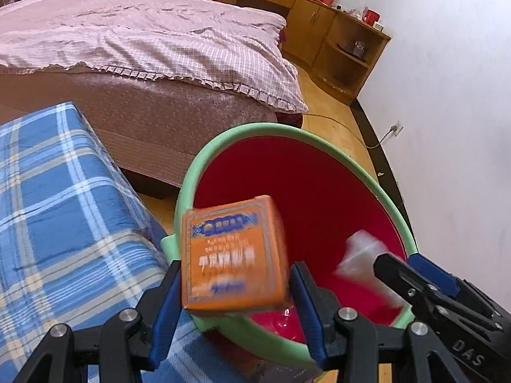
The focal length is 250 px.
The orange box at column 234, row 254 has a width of 4.5 centimetres.
